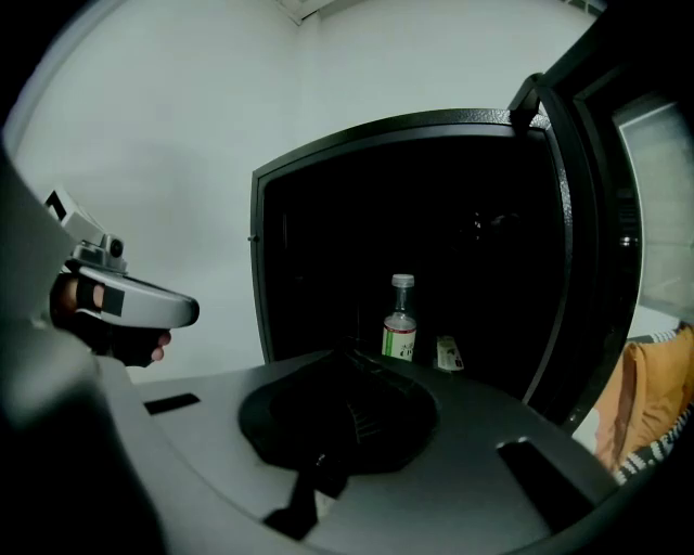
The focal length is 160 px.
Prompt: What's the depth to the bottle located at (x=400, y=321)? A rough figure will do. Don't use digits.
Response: Twenty-eight centimetres

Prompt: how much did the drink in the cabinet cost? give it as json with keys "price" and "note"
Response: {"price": null, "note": "can't tell the price from the photo"}

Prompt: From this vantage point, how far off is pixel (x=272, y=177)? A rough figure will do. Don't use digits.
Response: Twenty centimetres

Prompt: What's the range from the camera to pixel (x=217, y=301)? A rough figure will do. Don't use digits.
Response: Forty-five centimetres

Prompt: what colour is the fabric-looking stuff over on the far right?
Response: orange-brown

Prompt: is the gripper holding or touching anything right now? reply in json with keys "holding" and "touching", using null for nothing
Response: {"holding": null, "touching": null}

